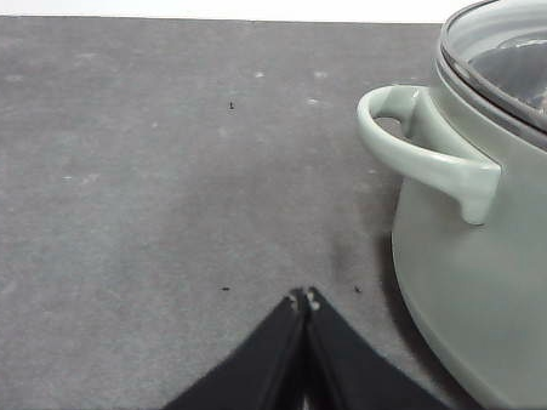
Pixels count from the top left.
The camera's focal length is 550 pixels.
[INFO] point x=528, y=263 distance from the bare table at x=126, y=170: 0.307 m
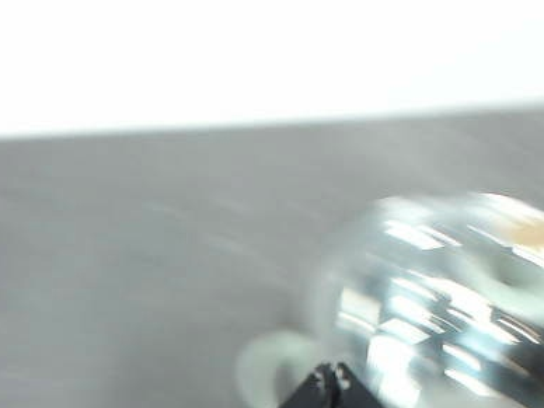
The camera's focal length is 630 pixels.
[INFO] point x=101, y=75 distance from point x=157, y=163: 0.130 m
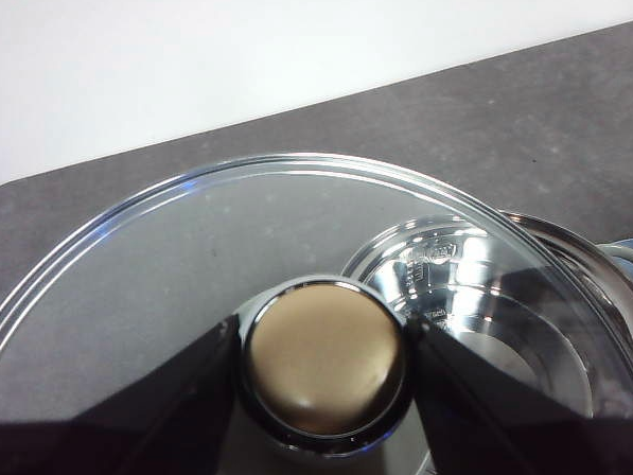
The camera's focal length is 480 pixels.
[INFO] point x=353, y=174 distance from point x=59, y=373: 0.428 m
